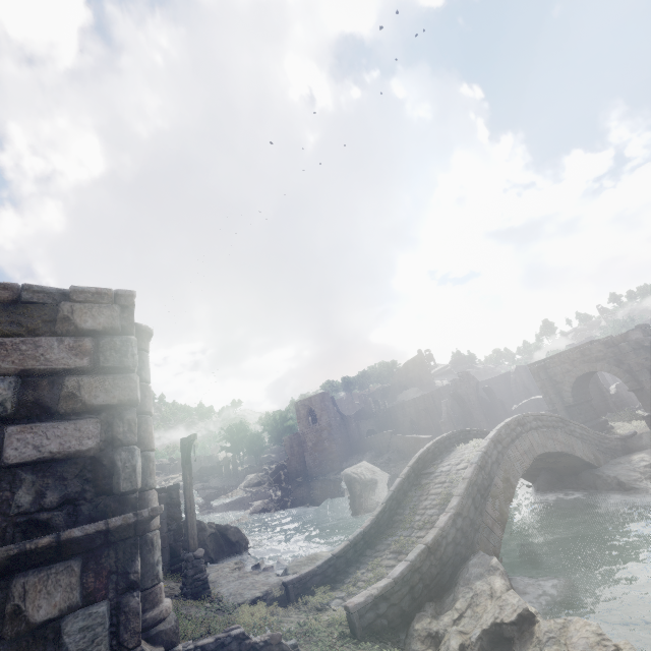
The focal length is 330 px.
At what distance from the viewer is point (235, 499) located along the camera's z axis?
47.3m

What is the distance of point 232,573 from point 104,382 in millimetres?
12540

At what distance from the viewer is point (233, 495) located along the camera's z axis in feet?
157

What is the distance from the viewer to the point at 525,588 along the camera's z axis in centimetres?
862

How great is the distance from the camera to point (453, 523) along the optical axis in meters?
9.86

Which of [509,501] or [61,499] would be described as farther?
[509,501]

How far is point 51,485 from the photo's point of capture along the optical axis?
443cm

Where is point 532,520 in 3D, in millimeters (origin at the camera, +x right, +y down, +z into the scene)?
(10120, 9524, 15914)

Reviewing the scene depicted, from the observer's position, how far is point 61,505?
440 cm

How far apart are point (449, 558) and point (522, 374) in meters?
43.2

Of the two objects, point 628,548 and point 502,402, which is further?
point 502,402

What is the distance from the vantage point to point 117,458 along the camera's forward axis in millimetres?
4852

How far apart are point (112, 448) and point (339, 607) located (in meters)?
8.25

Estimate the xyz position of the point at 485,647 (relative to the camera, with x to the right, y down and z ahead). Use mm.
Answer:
(3057, 6143, 6211)

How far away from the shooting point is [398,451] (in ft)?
135

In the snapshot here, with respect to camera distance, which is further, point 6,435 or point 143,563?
point 143,563

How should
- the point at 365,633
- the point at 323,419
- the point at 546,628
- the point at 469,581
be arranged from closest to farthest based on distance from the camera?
1. the point at 546,628
2. the point at 365,633
3. the point at 469,581
4. the point at 323,419

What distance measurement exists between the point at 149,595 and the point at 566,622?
7.05m

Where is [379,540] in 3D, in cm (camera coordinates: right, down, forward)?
(203, 803, 1215)

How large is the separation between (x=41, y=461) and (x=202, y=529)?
16.2 meters

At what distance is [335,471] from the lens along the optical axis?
46.3 metres

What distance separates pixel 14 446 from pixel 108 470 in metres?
1.18

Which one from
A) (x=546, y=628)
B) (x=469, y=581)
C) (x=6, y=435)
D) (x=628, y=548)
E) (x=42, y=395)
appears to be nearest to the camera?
(x=6, y=435)
